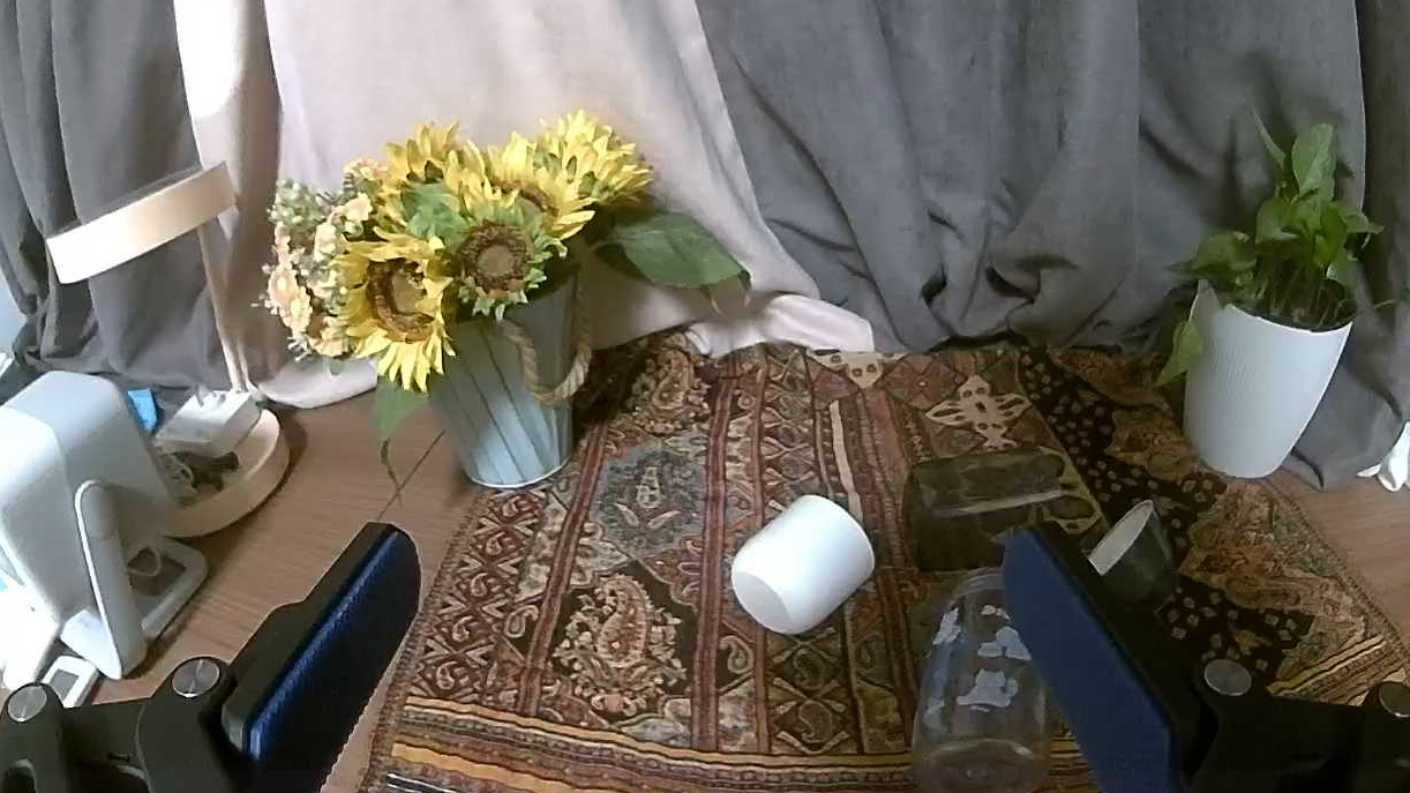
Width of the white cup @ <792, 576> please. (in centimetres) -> Just about 8.3 centimetres.
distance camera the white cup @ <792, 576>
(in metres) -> 0.379 metres, roughly.
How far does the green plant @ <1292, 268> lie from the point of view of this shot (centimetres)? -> I'd estimate 40.9 centimetres.
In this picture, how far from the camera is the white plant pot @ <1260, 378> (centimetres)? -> 40.6 centimetres from the camera.
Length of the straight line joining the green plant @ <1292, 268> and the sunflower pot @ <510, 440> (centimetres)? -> Around 62.4 centimetres.
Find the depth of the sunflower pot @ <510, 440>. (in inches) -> That's 20.5 inches.
